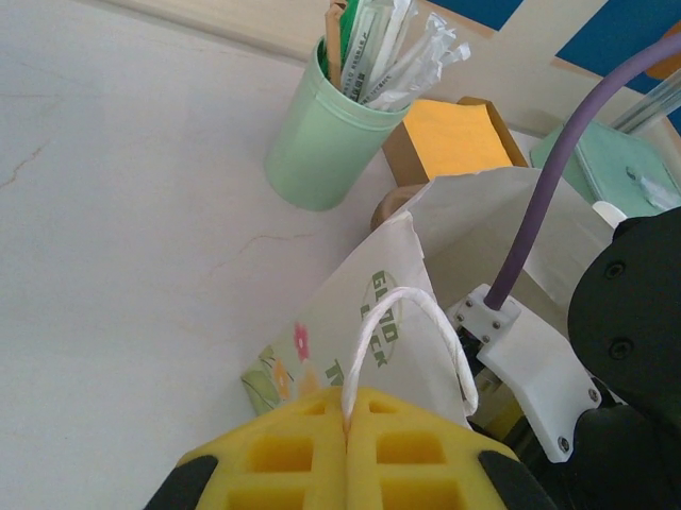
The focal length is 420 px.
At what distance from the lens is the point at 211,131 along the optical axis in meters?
0.472

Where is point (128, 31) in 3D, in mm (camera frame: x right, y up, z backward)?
(-253, 265, -492)

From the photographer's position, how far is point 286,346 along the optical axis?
25.5 cm

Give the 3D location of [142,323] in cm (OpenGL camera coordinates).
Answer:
(-16.5, -5.8, -34.6)

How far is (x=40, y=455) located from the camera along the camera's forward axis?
0.279 meters

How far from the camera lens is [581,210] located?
209mm

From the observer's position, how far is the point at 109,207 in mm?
380

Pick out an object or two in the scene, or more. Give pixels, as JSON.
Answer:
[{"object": "handle", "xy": [402, 293]}]

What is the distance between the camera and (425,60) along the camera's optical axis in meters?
0.323

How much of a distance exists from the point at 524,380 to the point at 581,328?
0.060 metres

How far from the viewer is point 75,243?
353 millimetres

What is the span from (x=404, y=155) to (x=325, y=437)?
507 mm

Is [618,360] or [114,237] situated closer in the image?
[618,360]

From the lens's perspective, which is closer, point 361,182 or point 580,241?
point 580,241

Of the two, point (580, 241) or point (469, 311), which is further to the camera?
point (580, 241)

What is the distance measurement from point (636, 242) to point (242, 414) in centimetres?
31.2

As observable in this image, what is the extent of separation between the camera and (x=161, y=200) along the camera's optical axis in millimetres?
406

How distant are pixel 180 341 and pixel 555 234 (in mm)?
294
